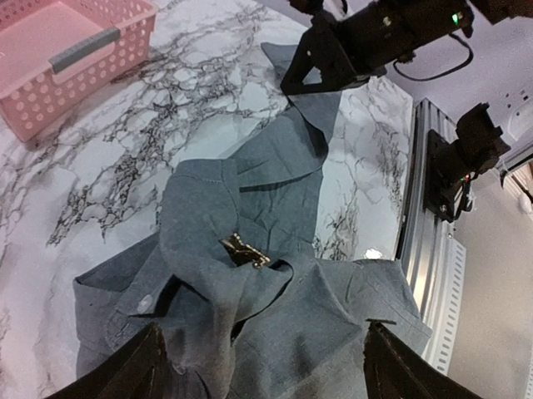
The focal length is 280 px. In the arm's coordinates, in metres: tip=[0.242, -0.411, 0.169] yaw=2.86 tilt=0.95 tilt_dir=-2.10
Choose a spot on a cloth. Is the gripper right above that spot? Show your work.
Cloth: pixel (278, 330)
Spot straight below the gripper: (206, 333)
Offset right in the image ≈ 0.054 m
Offset up in the image ≈ 0.004 m
Image right, in the arm's axes = (cos(yaw), sin(yaw)) = (cos(2.86), sin(2.86)) = (-0.961, 0.278)
Image up, in the arm's axes = (-sin(yaw), cos(yaw)) = (-0.278, -0.961)
Move = offset right × image right + offset up × image up = 0.054 × (-0.961, 0.278) + 0.004 × (-0.278, -0.961) = (-0.053, 0.011) m
New position = tip + move = (0.242, -0.411) + (-0.053, 0.011) = (0.189, -0.400) m
Distance to move = √((-0.053)² + 0.011²) = 0.054 m
Lined up (within 0.02 m)? 0.054 ≥ 0.02, so no
